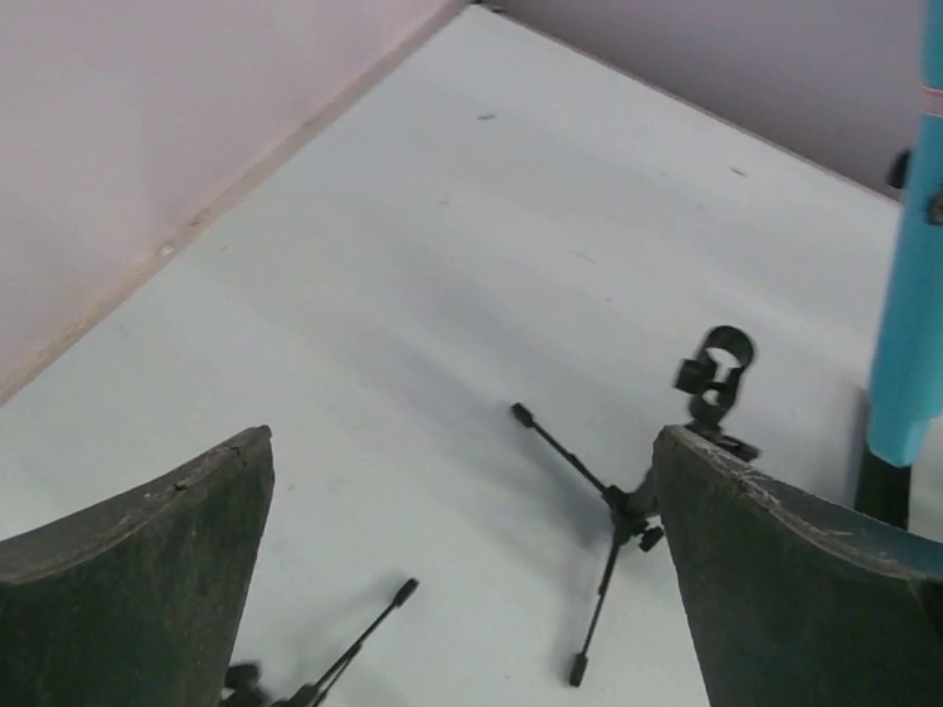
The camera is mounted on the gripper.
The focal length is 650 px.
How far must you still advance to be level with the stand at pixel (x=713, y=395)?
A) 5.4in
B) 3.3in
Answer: A)
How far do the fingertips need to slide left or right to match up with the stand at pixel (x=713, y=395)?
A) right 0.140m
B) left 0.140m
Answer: A)
